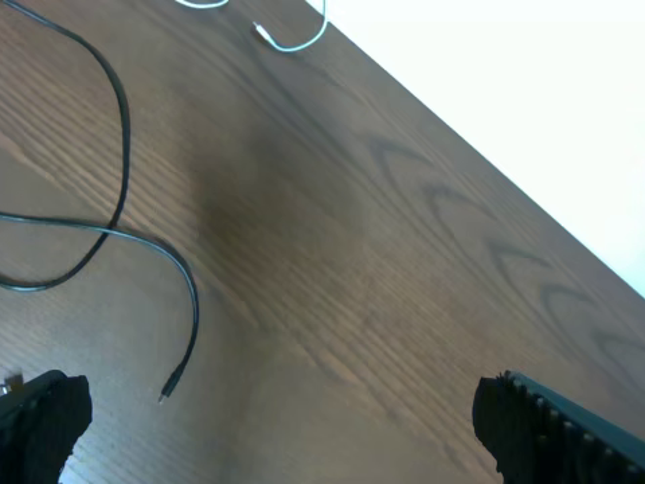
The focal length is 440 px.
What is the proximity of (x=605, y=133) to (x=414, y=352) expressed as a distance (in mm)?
307

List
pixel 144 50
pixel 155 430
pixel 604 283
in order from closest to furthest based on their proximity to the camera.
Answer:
pixel 155 430 → pixel 144 50 → pixel 604 283

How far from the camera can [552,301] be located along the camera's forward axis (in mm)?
583

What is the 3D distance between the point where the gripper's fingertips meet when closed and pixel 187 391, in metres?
0.315

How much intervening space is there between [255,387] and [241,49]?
1.160 feet

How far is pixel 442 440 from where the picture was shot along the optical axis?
18.59 inches

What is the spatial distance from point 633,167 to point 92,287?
1.855ft

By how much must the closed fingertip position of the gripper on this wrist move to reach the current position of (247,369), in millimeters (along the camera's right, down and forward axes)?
(-61, 84, 305)

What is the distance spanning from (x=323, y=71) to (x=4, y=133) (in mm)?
333

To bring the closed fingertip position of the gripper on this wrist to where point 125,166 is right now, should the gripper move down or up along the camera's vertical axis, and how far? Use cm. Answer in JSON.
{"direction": "up", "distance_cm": 10.4}

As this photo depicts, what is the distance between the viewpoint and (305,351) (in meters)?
0.428

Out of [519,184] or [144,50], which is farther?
[519,184]

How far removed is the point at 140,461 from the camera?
0.346m

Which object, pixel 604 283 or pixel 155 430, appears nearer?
pixel 155 430

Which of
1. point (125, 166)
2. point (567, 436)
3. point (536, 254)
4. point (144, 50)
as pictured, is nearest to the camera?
point (567, 436)

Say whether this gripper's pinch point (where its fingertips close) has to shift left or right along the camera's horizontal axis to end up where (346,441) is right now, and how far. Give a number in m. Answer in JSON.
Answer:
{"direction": "right", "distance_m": 0.031}

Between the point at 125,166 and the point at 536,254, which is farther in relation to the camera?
the point at 536,254

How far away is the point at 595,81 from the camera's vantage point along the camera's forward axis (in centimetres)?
44.4

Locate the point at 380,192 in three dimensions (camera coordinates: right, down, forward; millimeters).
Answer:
(65, -56, 506)

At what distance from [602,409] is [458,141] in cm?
38.5

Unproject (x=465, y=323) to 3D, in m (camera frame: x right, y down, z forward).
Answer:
(0.163, 0.094, 0.518)

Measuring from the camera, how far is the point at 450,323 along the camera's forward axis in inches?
20.04

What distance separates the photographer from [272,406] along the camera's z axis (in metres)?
0.403

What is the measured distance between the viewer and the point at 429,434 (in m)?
0.467

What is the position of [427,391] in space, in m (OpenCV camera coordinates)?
(0.111, 0.160, 0.477)

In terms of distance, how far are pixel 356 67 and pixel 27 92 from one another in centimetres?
35.3

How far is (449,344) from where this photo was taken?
1.647 ft
